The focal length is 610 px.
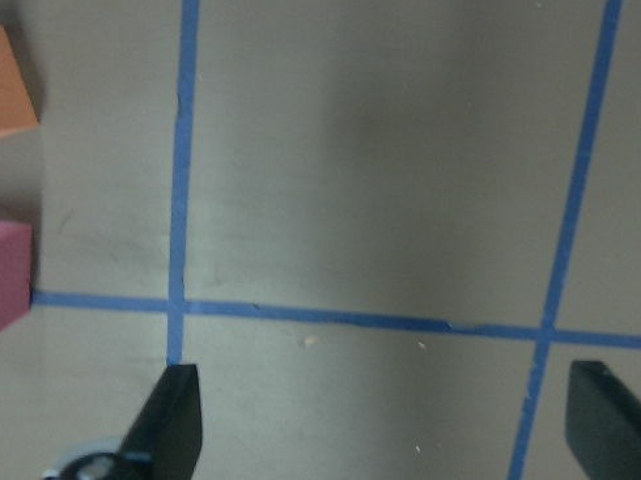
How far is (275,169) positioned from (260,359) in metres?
0.13

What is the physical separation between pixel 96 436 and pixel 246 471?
0.10 m

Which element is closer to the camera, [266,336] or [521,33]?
[521,33]

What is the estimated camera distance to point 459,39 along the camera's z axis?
35.0 centimetres

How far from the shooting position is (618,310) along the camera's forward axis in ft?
1.29

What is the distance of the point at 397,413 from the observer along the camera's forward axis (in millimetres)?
415

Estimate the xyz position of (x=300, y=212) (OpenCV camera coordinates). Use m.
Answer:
(-0.012, -0.017, 0.378)

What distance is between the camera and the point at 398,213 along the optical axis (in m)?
0.38

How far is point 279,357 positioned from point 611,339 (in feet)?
0.72

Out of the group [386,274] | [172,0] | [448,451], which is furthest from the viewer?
[448,451]

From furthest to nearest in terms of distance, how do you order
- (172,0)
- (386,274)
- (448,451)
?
(448,451) > (386,274) > (172,0)

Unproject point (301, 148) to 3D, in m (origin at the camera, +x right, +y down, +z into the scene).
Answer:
(-0.011, -0.055, 0.368)

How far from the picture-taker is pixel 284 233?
1.254 ft

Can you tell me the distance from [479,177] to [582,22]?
0.11 metres

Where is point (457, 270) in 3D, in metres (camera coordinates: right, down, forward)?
(0.087, 0.019, 0.387)

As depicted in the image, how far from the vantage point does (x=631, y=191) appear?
1.222 feet

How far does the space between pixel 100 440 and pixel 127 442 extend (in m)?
0.34

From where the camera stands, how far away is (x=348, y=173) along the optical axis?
0.37m

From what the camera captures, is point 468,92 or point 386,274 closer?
point 468,92

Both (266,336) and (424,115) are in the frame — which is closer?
(424,115)

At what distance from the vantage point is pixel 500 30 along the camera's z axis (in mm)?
348

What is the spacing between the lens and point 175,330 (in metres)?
0.40

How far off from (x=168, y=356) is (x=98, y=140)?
5.68 inches
